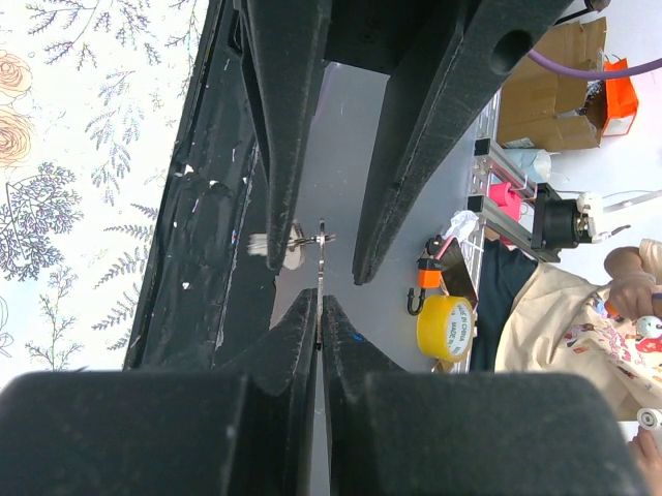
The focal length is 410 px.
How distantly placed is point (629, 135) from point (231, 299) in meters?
2.330

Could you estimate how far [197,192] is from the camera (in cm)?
35.2

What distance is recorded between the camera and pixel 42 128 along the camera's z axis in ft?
0.882

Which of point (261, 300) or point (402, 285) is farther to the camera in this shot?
point (402, 285)

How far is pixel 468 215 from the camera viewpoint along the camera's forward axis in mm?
680

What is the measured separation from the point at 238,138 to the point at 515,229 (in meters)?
0.647

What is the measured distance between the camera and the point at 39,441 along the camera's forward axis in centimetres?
3.0

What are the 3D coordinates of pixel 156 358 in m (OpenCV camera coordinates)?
(-0.135, 0.086, 0.328)

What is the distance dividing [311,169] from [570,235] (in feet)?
2.287

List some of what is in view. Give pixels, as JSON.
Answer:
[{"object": "thin silver metal key", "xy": [322, 253]}]

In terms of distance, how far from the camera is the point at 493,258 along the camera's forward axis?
3.208 feet

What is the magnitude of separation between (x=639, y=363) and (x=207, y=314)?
0.910 meters

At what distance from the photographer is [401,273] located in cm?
57.4

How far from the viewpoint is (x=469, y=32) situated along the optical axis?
88 millimetres

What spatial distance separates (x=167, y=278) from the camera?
1.095 ft

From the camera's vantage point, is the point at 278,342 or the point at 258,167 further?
the point at 258,167

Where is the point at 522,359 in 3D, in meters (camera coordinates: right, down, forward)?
(0.451, 0.242, 0.908)

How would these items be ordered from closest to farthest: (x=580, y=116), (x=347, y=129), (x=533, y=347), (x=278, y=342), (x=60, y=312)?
1. (x=278, y=342)
2. (x=60, y=312)
3. (x=347, y=129)
4. (x=533, y=347)
5. (x=580, y=116)
